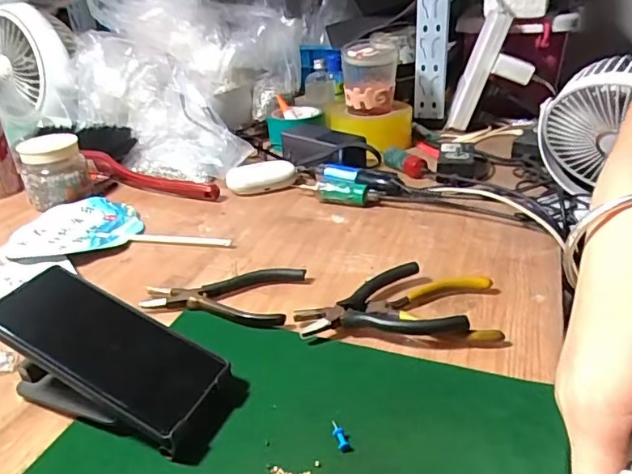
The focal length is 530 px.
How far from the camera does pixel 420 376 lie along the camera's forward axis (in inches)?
15.03

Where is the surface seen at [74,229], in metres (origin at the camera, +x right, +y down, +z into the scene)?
(-0.293, -0.009, 0.623)

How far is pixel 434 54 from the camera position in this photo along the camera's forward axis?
82.6 cm

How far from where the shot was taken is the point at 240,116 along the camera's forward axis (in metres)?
0.932

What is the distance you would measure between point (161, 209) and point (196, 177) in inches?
3.18

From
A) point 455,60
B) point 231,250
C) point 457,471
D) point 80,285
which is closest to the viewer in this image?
point 457,471

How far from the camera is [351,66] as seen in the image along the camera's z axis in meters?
0.749

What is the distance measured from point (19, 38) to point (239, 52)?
0.408m

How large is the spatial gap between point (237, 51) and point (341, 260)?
512 millimetres

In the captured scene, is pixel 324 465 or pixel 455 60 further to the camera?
pixel 455 60

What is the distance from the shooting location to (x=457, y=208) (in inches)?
23.69

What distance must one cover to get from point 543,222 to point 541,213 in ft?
0.041

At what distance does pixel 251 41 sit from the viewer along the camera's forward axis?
90.5cm

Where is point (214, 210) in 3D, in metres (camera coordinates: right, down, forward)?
(-0.127, -0.033, 0.649)

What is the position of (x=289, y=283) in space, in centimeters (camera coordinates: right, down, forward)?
(-2.5, 4.4, 49.2)

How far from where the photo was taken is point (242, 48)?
2.900ft

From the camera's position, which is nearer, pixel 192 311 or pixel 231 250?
pixel 192 311

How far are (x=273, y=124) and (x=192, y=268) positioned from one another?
0.364 meters

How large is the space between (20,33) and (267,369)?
84.7cm

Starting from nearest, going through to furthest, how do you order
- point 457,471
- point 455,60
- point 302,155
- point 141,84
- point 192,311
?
point 457,471
point 192,311
point 302,155
point 141,84
point 455,60

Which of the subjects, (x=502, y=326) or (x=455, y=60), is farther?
(x=455, y=60)

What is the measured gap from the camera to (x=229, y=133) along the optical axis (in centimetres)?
68.4

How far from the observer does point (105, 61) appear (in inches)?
32.61
